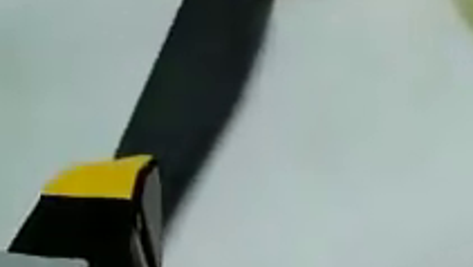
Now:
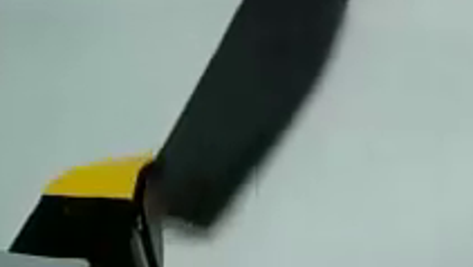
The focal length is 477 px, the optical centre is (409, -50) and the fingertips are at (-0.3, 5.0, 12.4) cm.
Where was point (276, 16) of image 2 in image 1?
[204, 33]
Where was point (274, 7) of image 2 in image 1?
[201, 24]
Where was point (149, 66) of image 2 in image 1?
[95, 90]
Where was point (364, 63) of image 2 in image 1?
[289, 72]
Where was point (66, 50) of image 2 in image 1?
[25, 80]
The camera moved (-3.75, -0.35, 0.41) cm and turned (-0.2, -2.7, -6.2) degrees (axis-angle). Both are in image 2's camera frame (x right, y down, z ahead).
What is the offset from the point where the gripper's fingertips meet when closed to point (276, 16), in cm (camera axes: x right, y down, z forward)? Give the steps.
Same point in image 1: (204, 33)
Lens distortion: too large to triangulate
Estimated depth ≈ 26.3 cm
Right of the camera ≈ -7.6 cm
Down from the camera ≈ 3.8 cm
From the fingertips = (right, down, depth) - fingertips = (-7.6, 3.8, 26.3) - (-0.3, 5.0, 12.4) = (-7.3, -1.2, 13.9) cm
Between the fingers? no
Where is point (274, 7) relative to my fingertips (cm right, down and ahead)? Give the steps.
Same point in image 1: (201, 24)
Lens distortion: too large to triangulate
Estimated depth ≈ 26.7 cm
Right of the camera ≈ -7.8 cm
Down from the camera ≈ 3.3 cm
From the fingertips = (right, down, depth) - fingertips = (-7.8, 3.3, 26.7) - (-0.3, 5.0, 12.4) = (-7.5, -1.7, 14.3) cm
Between the fingers? no
